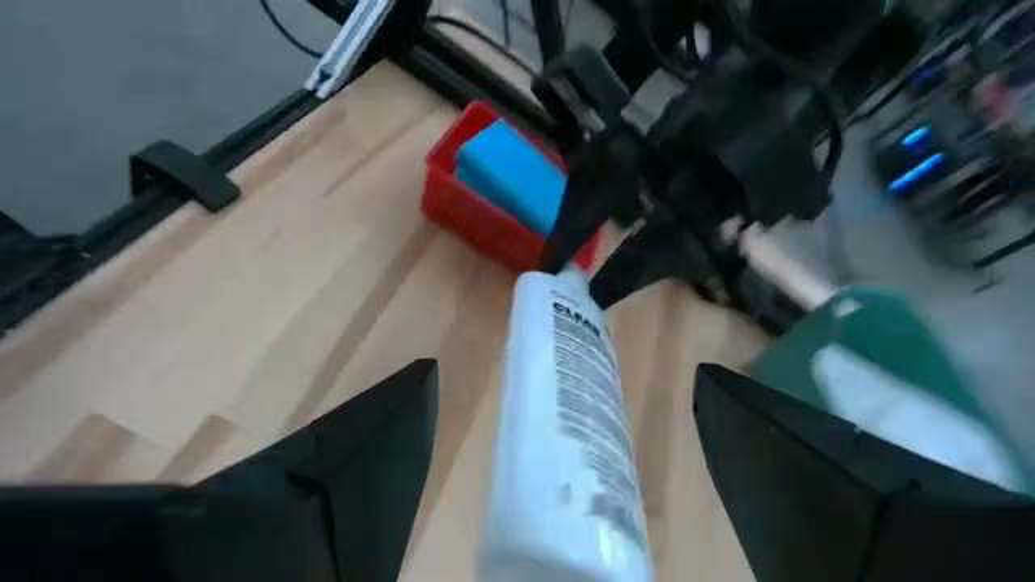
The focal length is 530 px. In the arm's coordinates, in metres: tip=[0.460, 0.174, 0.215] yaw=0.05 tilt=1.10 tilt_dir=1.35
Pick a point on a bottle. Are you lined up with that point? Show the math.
Bottle: at (566, 522)
Where the gripper would land if lowered vertically: (333, 579)
Gap right in the image ≈ 0.030 m
Gap up in the image ≈ -0.012 m (measured parallel to the ground, though from here the point appears above the landing spot)
Image right, in the arm's axes = (cos(yaw), sin(yaw)) = (cos(0.05), sin(0.05)) = (0.999, 0.050)
Image up, in the arm's axes = (-sin(yaw), cos(yaw)) = (-0.050, 0.999)
Move = gap right * image right + gap up * image up = 0.030 * (0.999, 0.050) + (-0.012) * (-0.050, 0.999) = (0.031, -0.010) m
Goal = tip + move = (0.460, 0.174) + (0.031, -0.010) = (0.491, 0.164) m
Length of the move = sqrt(0.031^2 + (-0.010)^2) = 0.033 m
Lined up (within 0.02 m)? 0.033 >= 0.02, so no
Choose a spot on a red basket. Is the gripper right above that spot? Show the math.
Red basket: at (455, 207)
Where the gripper would land if lowered vertically: (333, 579)
Gap right in the image ≈ 0.031 m
Gap up in the image ≈ 0.259 m
Image right, in the arm's axes = (cos(yaw), sin(yaw)) = (cos(0.05), sin(0.05)) = (0.999, 0.050)
Image up, in the arm's axes = (-sin(yaw), cos(yaw)) = (-0.050, 0.999)
Move = gap right * image right + gap up * image up = 0.031 * (0.999, 0.050) + 0.259 * (-0.050, 0.999) = (0.018, 0.260) m
Goal = tip + move = (0.460, 0.174) + (0.018, 0.260) = (0.478, 0.434) m
Length of the move = sqrt(0.018^2 + 0.260^2) = 0.261 m
Lined up (within 0.02 m)? 0.261 >= 0.02, so no
